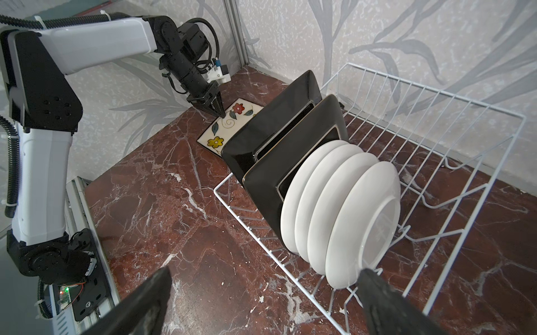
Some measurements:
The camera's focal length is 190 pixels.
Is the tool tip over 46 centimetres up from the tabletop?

No

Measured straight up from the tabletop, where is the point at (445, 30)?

Around 20.2 centimetres

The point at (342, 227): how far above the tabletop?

Around 16.7 centimetres

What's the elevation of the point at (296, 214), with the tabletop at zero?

Around 15.8 centimetres

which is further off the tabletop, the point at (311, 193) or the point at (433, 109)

The point at (311, 193)

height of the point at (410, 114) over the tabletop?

Around 3.3 centimetres

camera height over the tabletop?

Around 41.7 centimetres

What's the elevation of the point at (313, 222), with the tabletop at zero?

Around 16.1 centimetres

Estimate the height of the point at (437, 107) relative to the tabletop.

Around 6.7 centimetres

